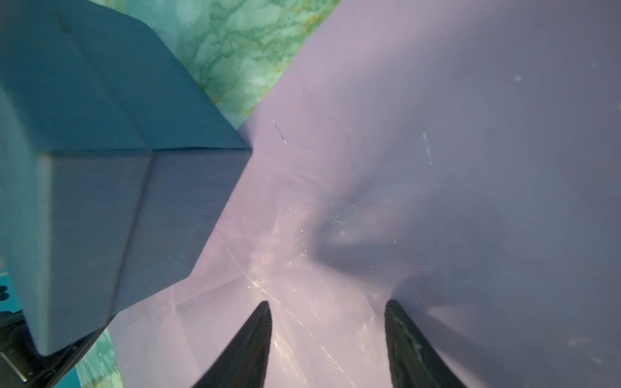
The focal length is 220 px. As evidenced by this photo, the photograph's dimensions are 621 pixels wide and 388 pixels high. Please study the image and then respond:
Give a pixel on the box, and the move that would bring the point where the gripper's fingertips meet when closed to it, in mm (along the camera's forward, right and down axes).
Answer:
(100, 168), offset (-26, -71, -56)

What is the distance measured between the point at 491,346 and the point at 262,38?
159mm

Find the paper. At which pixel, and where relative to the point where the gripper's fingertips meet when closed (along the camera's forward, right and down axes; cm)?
[437,134], offset (-1.6, 4.0, -6.9)

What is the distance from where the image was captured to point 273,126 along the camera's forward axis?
0.113 metres

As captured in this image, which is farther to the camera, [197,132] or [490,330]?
[197,132]

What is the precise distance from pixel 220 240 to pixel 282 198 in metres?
0.064

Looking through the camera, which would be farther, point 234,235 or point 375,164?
point 234,235

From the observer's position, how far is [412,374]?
0.198ft

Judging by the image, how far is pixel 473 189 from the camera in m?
0.075

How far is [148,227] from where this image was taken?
10.2cm

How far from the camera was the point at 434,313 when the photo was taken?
87 millimetres

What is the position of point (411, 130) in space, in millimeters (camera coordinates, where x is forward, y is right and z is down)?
(82, 31, -20)

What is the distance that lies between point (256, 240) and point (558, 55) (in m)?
0.144

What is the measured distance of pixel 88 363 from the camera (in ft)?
1.235

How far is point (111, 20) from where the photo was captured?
0.401ft

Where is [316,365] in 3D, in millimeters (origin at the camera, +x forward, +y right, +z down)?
(122, -7, 94)

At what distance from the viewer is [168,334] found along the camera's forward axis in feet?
0.684

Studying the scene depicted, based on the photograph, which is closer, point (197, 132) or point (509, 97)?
point (509, 97)

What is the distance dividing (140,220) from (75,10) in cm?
10.6
